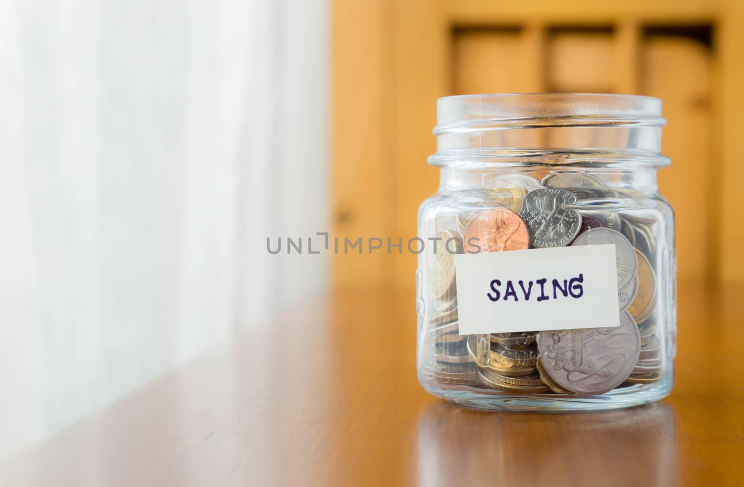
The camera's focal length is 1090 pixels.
In this image, the depth of the gold-colored coin @ (x=510, y=386) is roughly 31 cm.
The coin @ (x=590, y=356) is at a depth of 30 cm.
The spot at (x=20, y=360) sits 40 cm from the camera.
